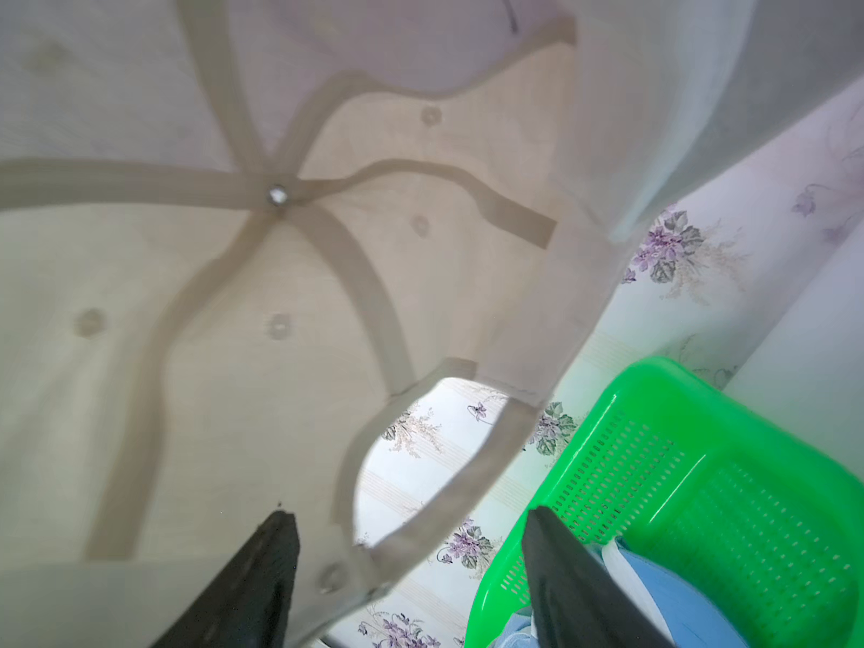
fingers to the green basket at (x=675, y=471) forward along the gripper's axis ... 19 cm
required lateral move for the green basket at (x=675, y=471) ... right
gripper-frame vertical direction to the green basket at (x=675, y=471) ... down
